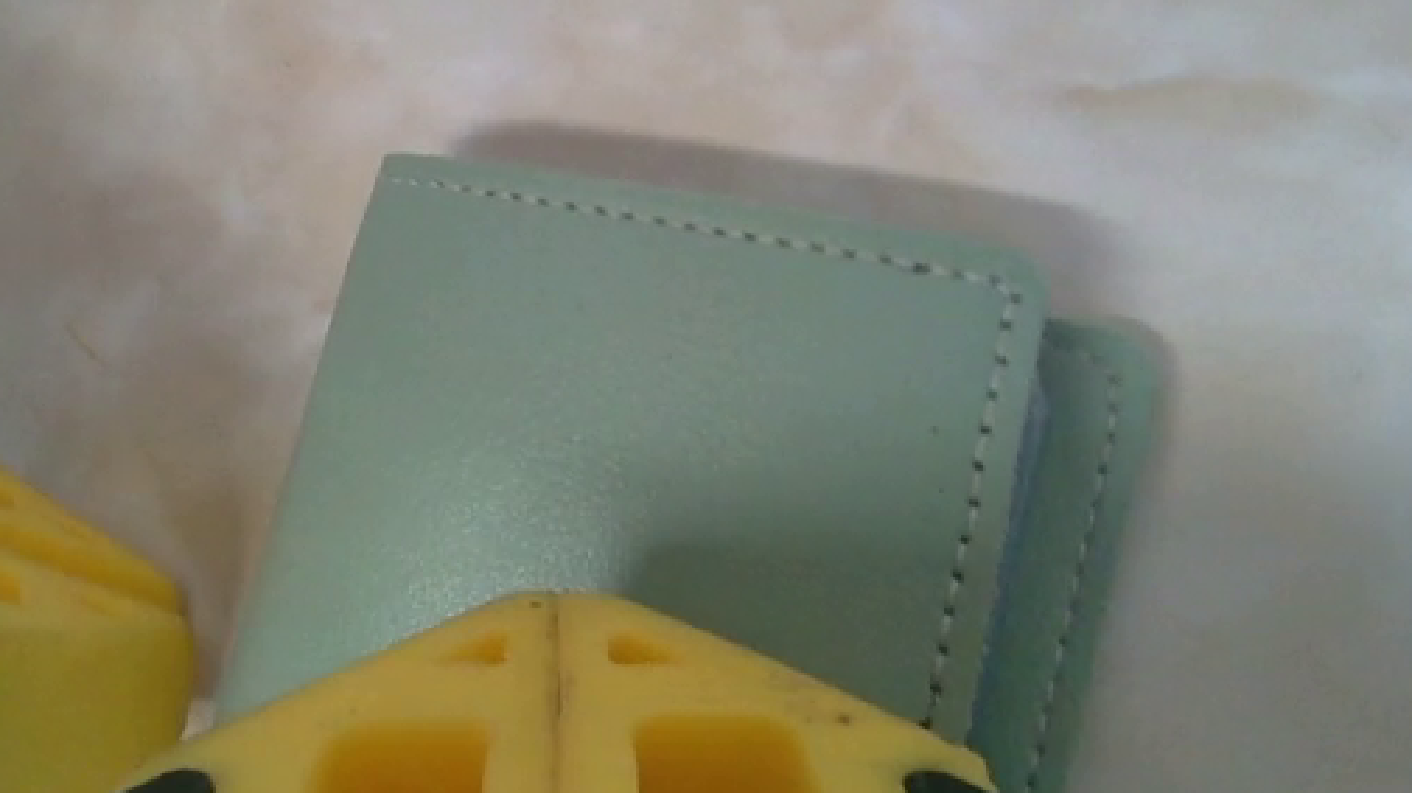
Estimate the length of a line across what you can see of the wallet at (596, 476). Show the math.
Real size ≈ 7.9 cm
Edges: (302, 429), (1110, 560)
Size in the image = √((1110 − 302)² + (560 − 429)²) = 819 px
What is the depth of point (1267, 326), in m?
0.097
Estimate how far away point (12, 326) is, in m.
0.161
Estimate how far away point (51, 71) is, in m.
0.172
